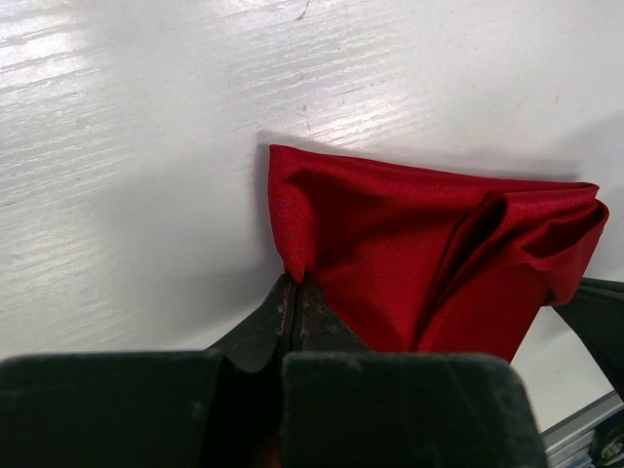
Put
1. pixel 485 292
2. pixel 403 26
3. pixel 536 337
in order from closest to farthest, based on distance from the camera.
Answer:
pixel 403 26, pixel 485 292, pixel 536 337

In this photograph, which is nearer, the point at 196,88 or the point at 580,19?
the point at 196,88

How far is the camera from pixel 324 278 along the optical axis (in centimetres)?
15.4

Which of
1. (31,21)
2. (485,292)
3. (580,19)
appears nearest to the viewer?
(31,21)

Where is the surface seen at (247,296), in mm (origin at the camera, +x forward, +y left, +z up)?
(148, 26, -22)

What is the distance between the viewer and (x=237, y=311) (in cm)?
15.0

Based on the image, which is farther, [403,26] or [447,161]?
[447,161]

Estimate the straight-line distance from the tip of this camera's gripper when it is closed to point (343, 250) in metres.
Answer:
0.021

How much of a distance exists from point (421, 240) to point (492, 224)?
0.036 meters

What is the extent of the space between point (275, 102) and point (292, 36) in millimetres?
20

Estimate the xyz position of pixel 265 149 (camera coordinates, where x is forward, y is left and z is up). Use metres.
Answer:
(0.125, 0.016, 0.029)

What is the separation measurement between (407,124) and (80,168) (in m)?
0.108

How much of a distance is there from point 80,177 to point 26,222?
0.020m

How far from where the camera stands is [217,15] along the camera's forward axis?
4.06 inches

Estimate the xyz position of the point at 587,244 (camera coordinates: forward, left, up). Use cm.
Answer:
(18.0, -13.0, -0.2)

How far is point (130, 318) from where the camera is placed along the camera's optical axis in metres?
0.134

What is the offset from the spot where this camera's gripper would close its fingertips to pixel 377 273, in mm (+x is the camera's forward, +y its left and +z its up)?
(12, -32, 2)

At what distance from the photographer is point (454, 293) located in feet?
0.591

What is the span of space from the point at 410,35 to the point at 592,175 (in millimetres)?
134

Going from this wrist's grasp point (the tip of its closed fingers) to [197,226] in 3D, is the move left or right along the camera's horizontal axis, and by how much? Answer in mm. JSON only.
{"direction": "left", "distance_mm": 34}

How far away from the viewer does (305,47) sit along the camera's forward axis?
0.115 m

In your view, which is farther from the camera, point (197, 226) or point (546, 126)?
point (546, 126)

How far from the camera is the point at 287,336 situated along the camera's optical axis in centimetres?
8.6

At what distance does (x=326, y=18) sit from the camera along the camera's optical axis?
11.3 centimetres

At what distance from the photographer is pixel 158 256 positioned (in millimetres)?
128

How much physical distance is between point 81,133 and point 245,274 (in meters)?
0.069

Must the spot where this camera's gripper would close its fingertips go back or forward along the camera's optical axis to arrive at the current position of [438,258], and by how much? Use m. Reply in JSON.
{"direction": "forward", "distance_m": 0.020}
